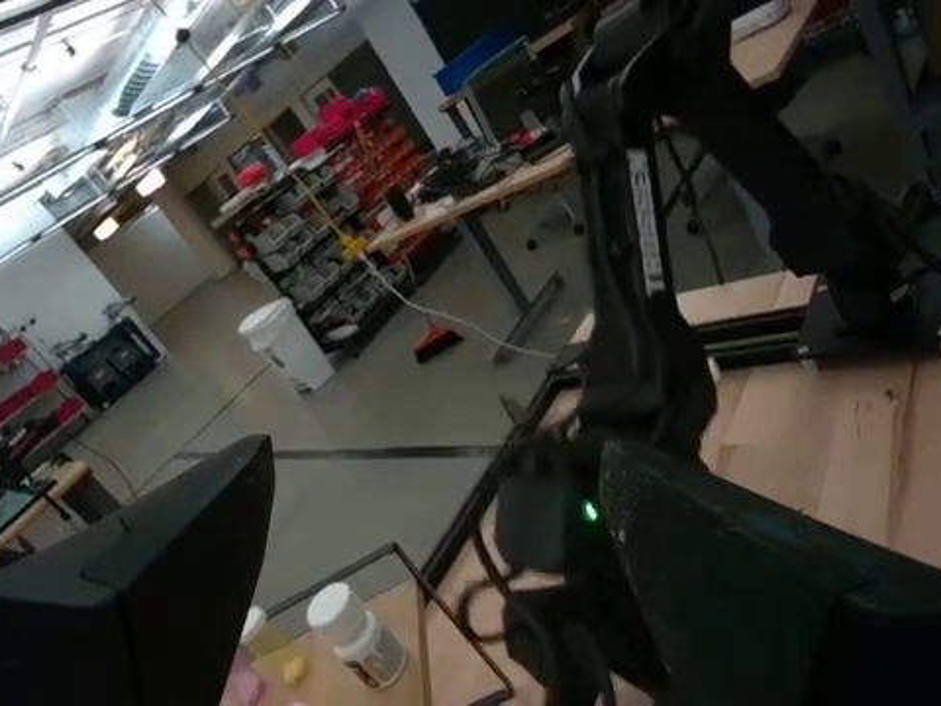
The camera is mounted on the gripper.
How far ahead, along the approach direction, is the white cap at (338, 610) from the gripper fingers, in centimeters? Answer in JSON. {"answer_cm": 21.5}
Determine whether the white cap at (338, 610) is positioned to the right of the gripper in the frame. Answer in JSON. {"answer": false}
